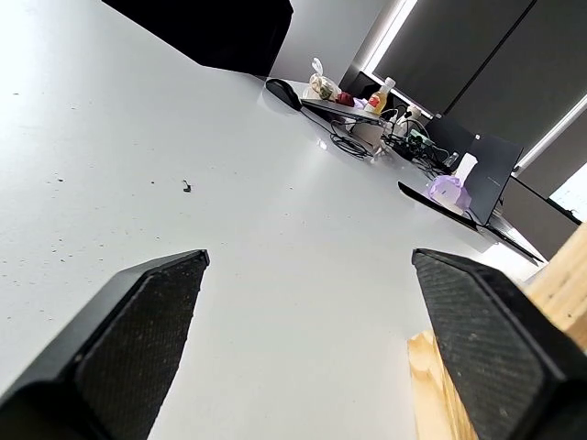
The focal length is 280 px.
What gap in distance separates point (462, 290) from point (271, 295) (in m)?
0.129

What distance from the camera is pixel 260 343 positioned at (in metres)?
0.151

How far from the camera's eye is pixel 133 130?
0.238 m

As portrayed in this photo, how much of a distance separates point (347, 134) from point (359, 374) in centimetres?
75.7

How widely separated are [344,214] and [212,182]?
0.552 feet

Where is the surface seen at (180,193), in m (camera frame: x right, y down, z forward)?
(-0.093, -0.033, 0.210)

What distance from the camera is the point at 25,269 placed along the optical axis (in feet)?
0.387

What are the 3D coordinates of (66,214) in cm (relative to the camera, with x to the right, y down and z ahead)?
(-12.6, -1.3, 14.8)

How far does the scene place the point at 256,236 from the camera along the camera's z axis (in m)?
0.220

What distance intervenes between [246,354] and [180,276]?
0.257 ft

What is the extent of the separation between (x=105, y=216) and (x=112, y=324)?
134mm

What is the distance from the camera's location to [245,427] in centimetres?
11.7

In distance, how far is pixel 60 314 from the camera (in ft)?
0.369

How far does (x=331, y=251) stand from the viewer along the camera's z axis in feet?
0.864

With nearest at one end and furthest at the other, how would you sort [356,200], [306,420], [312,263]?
[306,420] → [312,263] → [356,200]

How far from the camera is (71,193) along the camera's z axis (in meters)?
0.159

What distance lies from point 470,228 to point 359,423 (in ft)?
2.247

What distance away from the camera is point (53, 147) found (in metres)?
0.177

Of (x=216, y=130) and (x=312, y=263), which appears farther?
(x=216, y=130)

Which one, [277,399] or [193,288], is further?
[277,399]

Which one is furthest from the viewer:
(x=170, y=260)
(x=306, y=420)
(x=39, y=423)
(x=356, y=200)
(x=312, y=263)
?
(x=356, y=200)

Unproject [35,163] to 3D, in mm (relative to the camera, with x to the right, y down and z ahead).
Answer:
(-155, -43, 160)
